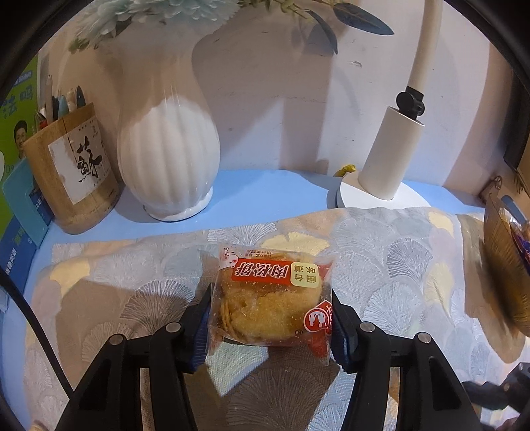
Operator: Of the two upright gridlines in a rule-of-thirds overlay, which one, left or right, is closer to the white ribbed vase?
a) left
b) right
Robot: a) left
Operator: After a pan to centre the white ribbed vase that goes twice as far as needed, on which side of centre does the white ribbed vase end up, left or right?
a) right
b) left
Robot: a) right
